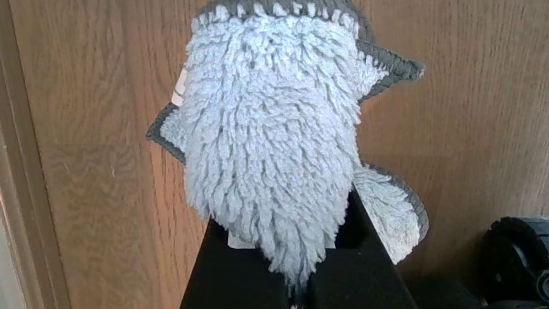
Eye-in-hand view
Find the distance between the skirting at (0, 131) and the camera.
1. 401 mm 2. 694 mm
1. 401 mm
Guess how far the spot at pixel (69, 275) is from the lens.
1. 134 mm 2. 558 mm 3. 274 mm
2. 558 mm
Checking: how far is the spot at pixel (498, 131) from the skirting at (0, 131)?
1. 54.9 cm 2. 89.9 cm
1. 54.9 cm
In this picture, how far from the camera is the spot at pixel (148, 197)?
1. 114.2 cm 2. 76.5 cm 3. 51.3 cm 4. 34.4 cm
3. 51.3 cm
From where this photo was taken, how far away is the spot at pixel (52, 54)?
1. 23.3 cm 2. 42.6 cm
2. 42.6 cm
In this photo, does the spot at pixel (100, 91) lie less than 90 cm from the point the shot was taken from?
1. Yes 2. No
1. Yes
